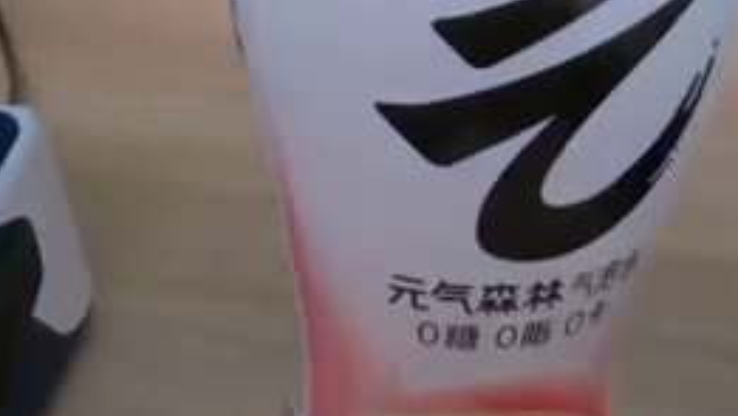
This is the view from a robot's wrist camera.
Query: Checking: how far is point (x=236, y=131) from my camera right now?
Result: 326 mm
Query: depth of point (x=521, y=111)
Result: 95 mm
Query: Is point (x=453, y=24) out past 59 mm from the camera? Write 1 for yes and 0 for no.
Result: 1
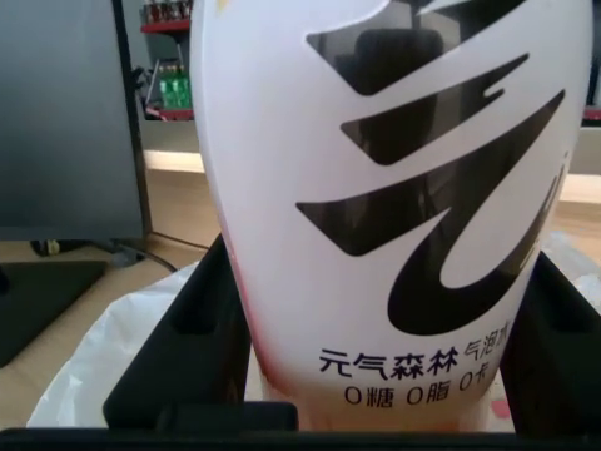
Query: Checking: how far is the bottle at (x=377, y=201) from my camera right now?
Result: 59 mm
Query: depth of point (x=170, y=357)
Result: 75 mm
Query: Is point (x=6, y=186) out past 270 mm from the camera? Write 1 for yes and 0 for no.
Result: 1
